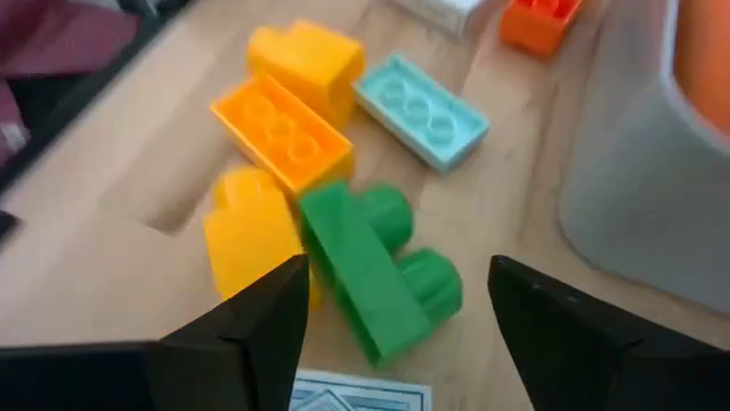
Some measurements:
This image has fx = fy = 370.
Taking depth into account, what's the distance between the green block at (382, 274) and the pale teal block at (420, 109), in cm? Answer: Straight line: 9.0 centimeters.
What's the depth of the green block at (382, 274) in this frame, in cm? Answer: About 12.0 centimeters.
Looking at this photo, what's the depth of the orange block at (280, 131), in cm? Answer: It's 15.8 centimeters away.
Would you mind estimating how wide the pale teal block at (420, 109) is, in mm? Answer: Somewhere near 33 millimeters.
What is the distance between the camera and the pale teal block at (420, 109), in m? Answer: Depth: 0.175 meters.
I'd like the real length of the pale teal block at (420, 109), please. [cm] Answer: Roughly 6.4 centimeters.
